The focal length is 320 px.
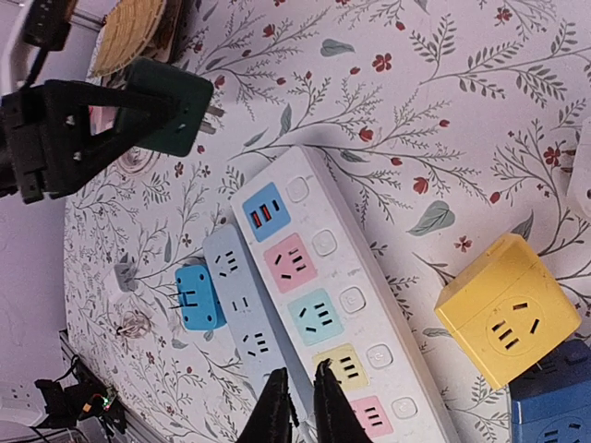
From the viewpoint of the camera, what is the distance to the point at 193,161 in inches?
12.48

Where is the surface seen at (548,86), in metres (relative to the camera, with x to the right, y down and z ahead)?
(0.173, -0.091, 0.154)

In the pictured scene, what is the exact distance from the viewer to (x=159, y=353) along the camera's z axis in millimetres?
351

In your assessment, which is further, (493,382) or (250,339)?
(250,339)

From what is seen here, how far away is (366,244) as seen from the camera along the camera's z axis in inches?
8.36

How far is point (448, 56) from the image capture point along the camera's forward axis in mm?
191

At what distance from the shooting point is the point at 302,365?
0.736ft

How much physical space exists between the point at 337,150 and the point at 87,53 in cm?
68.5

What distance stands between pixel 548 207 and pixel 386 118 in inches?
5.13

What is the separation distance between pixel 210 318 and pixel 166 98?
0.199m

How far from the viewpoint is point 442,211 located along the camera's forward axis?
0.644 ft

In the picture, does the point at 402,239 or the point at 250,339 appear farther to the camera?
the point at 250,339

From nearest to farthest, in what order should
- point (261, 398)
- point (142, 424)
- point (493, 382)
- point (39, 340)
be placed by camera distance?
point (261, 398) → point (493, 382) → point (142, 424) → point (39, 340)

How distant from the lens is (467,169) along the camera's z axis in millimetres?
187

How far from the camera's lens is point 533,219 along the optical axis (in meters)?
0.164

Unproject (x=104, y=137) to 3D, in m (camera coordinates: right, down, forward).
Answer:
(-0.126, -0.054, 0.176)

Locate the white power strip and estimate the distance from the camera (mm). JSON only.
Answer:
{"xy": [342, 305], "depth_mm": 200}

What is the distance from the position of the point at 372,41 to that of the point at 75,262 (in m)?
0.601
